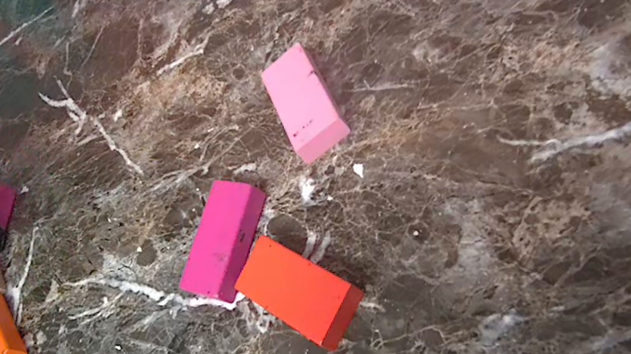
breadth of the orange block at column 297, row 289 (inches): 1.1
